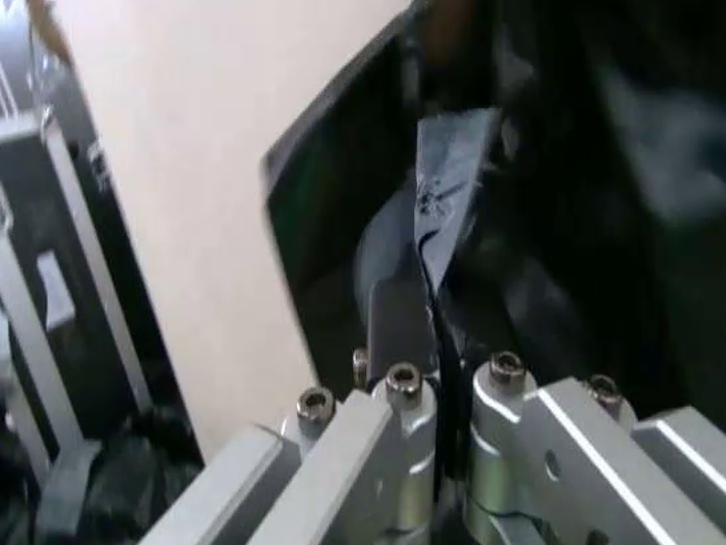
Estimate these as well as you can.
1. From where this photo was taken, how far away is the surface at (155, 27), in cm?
45.4 cm.
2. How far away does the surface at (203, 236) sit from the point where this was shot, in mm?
507 mm.
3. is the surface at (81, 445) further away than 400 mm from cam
Yes.
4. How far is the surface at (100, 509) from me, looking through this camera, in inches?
29.7 in.
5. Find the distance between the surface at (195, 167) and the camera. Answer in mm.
479 mm.
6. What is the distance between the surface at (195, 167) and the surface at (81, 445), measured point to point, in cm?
58.0 cm.
